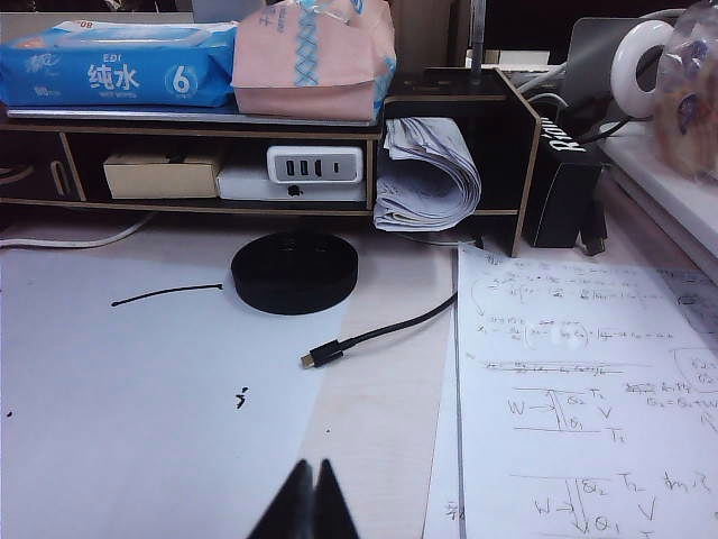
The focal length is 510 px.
(1) Checking alignment with the blue wipes pack: does the arm go left or right?
Solution: left
(2) how far in front of the tool tip is the blue wipes pack, along the approach
Round it.
Solution: 34 cm
(3) Say whether I should move up or down, in my camera's view, to point at the blue wipes pack.
Solution: up
